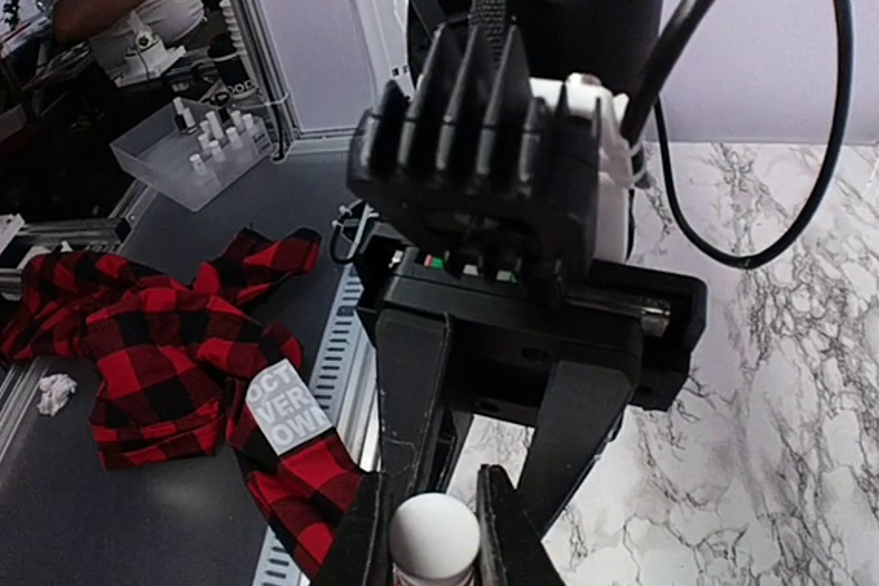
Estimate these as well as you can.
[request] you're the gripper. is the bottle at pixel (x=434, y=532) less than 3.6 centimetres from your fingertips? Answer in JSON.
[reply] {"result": true}
